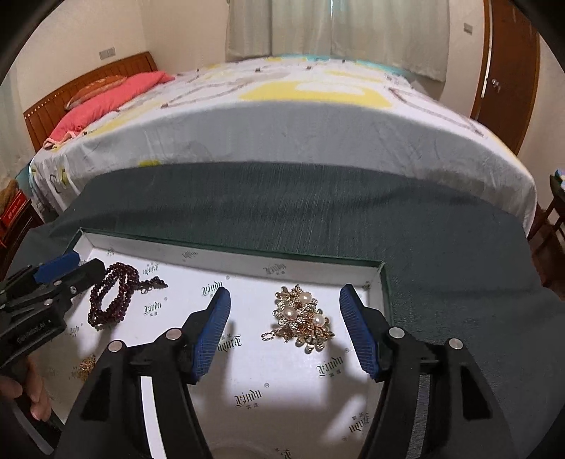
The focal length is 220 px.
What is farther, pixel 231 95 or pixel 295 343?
pixel 231 95

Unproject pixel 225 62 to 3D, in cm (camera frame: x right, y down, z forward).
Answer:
(-48.1, -139.9, 127.0)

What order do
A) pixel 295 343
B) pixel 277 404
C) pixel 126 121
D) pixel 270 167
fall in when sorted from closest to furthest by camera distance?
1. pixel 277 404
2. pixel 295 343
3. pixel 270 167
4. pixel 126 121

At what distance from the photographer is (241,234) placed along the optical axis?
0.723 ft

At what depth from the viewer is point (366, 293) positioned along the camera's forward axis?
155 mm

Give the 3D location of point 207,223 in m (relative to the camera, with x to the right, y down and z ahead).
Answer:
(-0.088, -0.015, 0.233)

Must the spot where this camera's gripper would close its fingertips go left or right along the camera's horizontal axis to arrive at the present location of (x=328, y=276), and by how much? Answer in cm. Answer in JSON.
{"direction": "right", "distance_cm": 3.1}

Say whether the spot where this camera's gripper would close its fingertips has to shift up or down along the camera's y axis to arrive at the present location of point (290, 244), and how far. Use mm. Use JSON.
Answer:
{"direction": "up", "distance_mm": 29}

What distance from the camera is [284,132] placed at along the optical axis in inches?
11.53

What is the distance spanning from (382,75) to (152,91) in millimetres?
1183

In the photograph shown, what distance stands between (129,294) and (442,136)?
43.9 centimetres

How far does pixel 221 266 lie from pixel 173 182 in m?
0.207

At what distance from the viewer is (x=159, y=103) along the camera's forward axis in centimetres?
46.4

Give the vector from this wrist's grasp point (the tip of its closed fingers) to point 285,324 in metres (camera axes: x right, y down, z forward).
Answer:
(-0.001, 0.026, 0.016)

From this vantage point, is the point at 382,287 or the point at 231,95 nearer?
the point at 382,287

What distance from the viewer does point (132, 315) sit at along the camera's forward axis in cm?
14.8

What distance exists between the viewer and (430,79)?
1026mm

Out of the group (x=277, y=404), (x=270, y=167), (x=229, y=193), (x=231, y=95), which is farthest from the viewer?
(x=231, y=95)

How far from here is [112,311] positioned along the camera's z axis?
0.468ft

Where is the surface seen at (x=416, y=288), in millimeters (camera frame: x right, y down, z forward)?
(118, 46, 165)

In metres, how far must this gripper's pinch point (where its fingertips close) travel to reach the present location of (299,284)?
0.037

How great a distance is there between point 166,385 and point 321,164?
31.2 centimetres

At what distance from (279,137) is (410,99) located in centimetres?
32.6

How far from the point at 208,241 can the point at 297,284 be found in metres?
0.107

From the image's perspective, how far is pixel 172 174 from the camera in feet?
1.029

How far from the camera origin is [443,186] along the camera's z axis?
269 mm

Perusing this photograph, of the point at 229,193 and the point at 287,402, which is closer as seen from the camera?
the point at 287,402
